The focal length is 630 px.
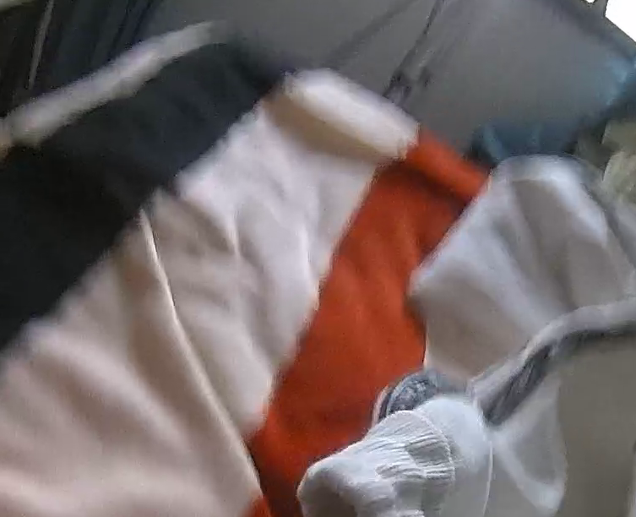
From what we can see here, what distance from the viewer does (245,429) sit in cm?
28.4

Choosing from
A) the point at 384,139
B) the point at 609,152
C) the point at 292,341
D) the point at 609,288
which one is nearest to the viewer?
the point at 292,341

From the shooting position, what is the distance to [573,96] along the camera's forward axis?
162.2cm

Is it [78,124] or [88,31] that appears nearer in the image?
[78,124]

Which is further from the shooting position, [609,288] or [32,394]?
[609,288]

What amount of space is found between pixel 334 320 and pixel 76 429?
0.607ft

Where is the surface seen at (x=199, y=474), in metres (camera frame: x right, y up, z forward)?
(-0.051, -0.089, 0.254)

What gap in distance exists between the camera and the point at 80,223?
32.0cm

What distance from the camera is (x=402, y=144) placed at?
605 mm

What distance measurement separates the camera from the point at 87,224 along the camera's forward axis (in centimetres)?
32.2

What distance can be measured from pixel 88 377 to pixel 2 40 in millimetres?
1838

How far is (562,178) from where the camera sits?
22.38 inches

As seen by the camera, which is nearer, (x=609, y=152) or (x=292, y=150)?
(x=292, y=150)

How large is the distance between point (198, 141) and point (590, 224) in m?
0.331

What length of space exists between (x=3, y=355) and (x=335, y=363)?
0.605 ft

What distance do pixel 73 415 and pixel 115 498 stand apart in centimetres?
4.1

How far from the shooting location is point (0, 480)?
0.205 m

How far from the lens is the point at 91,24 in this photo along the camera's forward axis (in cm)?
166.3

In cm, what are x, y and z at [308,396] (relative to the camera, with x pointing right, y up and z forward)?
(-0.5, -7.1, 32.4)

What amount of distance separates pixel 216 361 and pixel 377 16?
4.997 feet

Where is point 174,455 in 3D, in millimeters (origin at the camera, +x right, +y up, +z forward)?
(-62, -81, 255)

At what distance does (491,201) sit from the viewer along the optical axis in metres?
0.552

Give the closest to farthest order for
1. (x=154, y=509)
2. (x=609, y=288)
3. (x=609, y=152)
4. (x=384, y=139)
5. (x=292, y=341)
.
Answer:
(x=154, y=509) → (x=292, y=341) → (x=609, y=288) → (x=384, y=139) → (x=609, y=152)
